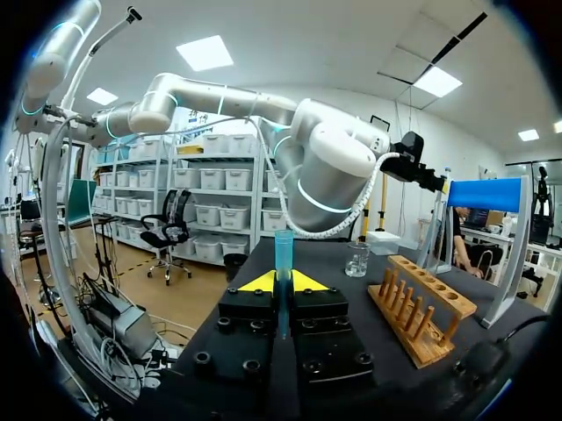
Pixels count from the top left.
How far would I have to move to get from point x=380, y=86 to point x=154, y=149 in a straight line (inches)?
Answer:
Roughly 130.3in
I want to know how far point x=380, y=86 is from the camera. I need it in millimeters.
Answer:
Roughly 2024mm
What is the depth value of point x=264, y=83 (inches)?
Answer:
Roughly 93.3in
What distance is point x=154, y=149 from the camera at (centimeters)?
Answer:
Roughly 196.2cm
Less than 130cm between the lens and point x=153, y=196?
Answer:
No
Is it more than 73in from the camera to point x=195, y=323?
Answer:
No
